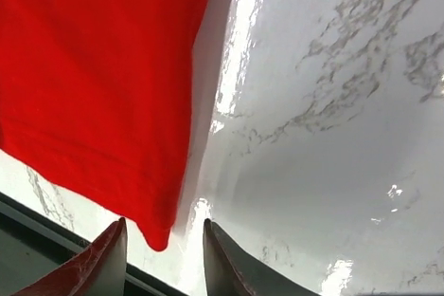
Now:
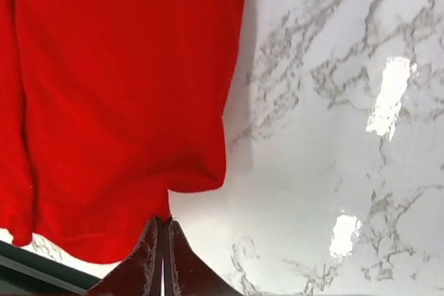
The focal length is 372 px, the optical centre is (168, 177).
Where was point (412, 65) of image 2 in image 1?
out of view
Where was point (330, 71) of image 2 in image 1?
[436, 49]
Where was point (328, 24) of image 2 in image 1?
out of view
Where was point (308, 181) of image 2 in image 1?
[371, 191]
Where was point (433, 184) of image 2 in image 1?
out of view
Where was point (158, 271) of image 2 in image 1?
on the gripper
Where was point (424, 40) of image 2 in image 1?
out of view
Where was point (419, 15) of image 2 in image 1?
out of view
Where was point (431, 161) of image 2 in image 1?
out of view
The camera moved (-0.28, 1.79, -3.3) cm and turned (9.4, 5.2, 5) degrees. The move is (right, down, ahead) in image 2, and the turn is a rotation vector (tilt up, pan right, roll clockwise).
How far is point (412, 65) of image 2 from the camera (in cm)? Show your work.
In image 1: out of view, so can't triangulate
Depth ≈ 13.0 cm
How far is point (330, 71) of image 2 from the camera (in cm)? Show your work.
In image 1: (436, 49)
Lens distortion: small
With the camera's turn undone = (436, 49) rotated by (-9.4, -5.2, -5) degrees = (369, 100)
Parallax in x = 369 − 330 = 39 px
Pixels from centre = 369 − 168 = 201 px
Depth = (focal length × move right − pixels from centre × move ahead) / parallax = (372 × (-0.28) − 201 × (-3.3)) / 39 = (-104.16 − (-663.3)) / 39 = 559.14 / 39 = 14.3 cm
